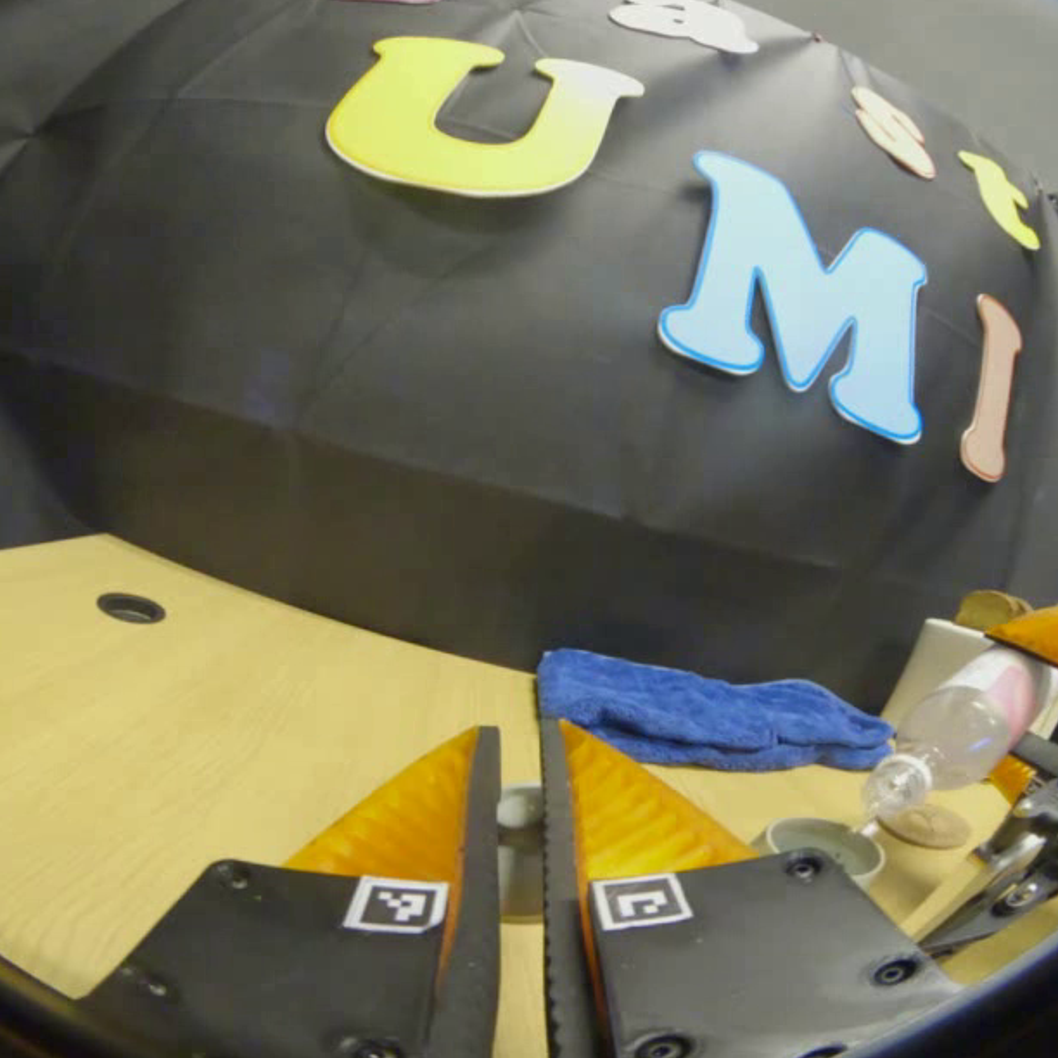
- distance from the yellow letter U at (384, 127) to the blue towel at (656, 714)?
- about 71.3 cm
